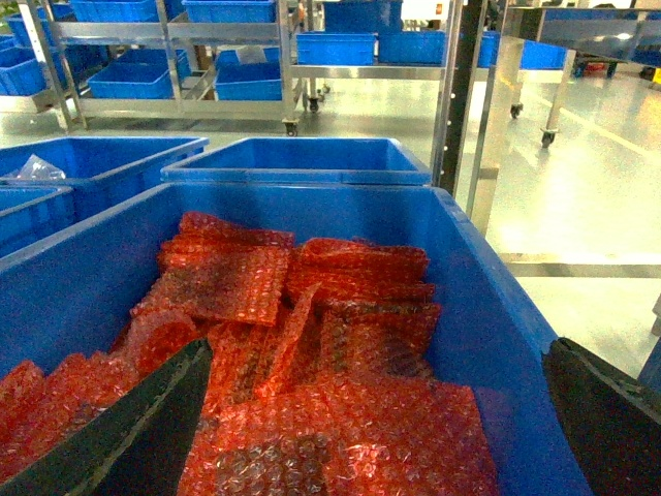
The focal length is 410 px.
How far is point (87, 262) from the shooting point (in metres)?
0.354

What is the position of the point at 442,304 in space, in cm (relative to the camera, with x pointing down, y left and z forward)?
(4.5, -10.2, 39.9)

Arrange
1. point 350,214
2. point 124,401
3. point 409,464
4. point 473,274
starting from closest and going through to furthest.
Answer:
point 124,401, point 409,464, point 473,274, point 350,214

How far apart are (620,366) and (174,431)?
40.11 inches

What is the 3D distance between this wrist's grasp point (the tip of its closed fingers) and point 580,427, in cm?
4.7

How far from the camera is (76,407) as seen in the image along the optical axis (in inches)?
9.52

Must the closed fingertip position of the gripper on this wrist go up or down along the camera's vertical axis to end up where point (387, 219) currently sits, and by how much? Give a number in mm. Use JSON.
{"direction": "up", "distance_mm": 71}

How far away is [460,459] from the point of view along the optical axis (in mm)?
224

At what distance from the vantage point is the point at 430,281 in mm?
453

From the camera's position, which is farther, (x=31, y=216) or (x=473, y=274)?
(x=31, y=216)

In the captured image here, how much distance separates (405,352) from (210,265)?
0.219 metres

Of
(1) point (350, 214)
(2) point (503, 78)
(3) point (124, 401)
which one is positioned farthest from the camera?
(2) point (503, 78)

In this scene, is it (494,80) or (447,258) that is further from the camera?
(494,80)

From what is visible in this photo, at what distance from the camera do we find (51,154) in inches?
35.18

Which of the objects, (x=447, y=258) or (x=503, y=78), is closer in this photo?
(x=447, y=258)

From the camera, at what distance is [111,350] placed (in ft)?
1.252

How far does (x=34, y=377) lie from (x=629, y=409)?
32.2 cm

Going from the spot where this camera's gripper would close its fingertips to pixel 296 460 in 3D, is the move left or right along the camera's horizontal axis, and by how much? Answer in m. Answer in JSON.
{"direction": "left", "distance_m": 0.031}

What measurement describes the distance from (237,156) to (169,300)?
493 millimetres

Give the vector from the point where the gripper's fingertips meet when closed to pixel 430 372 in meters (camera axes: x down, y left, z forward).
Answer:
(0.085, -0.078, 0.287)

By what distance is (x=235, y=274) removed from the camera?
42.1 cm

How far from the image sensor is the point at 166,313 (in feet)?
1.136

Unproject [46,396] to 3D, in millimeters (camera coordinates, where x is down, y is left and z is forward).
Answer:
(84, 176, 250)

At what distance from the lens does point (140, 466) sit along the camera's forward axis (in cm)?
7.1

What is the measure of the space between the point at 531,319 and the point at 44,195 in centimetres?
51.4

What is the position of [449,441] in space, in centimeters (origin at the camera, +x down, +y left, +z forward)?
(10.4, -6.3, 23.2)

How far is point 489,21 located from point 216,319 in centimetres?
65.5
